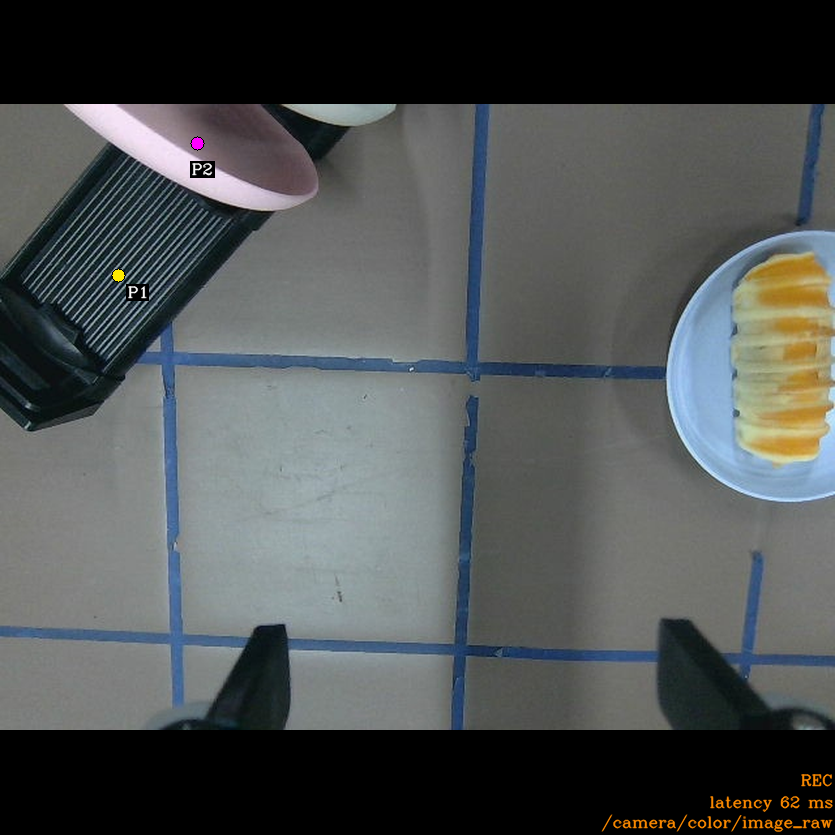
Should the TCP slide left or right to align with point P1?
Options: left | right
left
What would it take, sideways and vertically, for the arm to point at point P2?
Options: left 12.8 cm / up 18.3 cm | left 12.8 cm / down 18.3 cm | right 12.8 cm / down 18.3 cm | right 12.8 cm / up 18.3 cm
left 12.8 cm / up 18.3 cm
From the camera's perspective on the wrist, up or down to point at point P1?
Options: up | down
up
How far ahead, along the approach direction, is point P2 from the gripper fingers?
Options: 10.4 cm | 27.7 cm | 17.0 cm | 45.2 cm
17.0 cm
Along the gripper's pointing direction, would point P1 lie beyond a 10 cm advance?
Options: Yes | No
Yes
